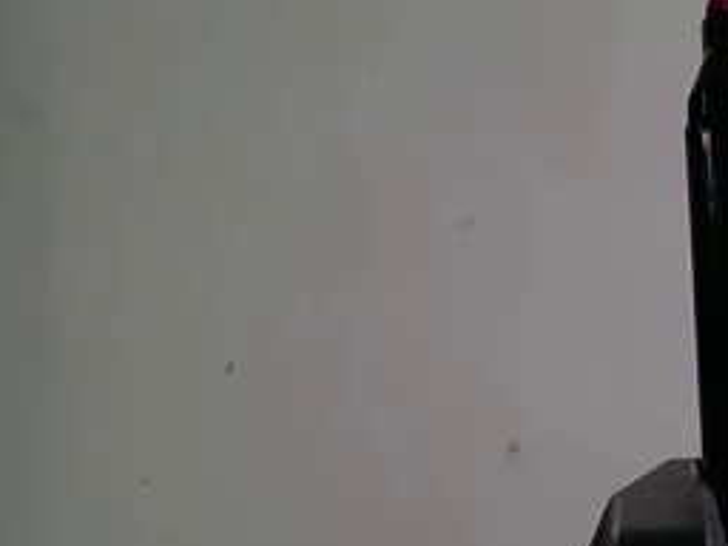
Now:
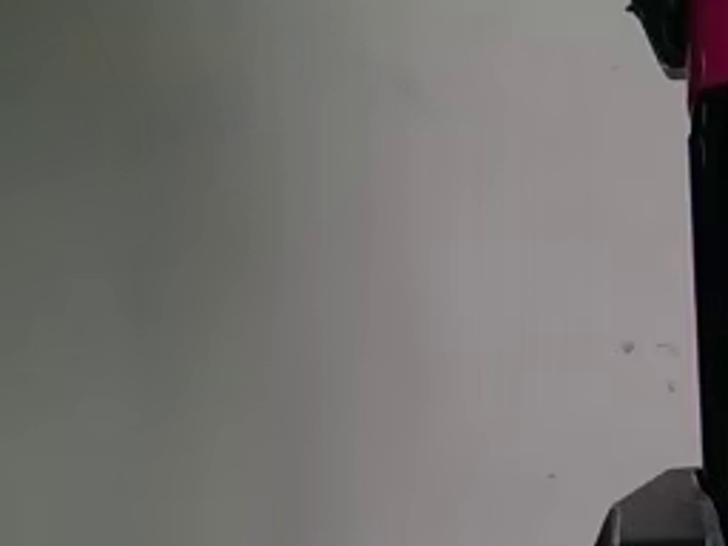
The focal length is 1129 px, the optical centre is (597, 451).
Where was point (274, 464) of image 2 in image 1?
out of view
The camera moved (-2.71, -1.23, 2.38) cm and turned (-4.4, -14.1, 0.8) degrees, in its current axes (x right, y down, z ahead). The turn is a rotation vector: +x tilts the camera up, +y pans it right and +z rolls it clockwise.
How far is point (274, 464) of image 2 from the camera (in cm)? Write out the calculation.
Same point in image 1: out of view, so can't triangulate
Depth ≈ 18.0 cm
